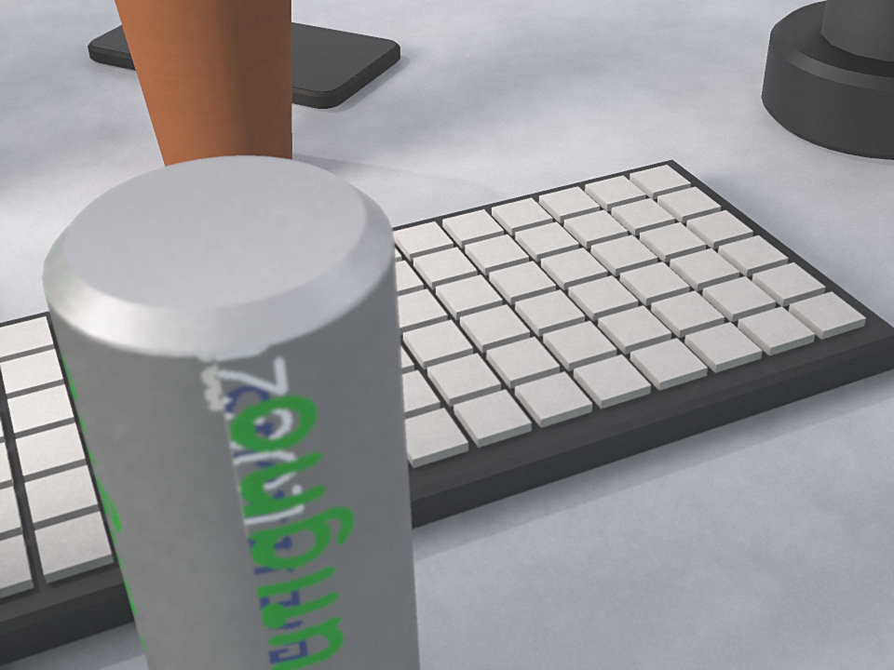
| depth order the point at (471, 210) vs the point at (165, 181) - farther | The point at (471, 210). |
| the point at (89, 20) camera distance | 0.62 m. |
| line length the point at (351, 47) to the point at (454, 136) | 0.09 m. |
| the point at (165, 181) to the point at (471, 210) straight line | 0.24 m. |
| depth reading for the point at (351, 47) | 0.56 m. |
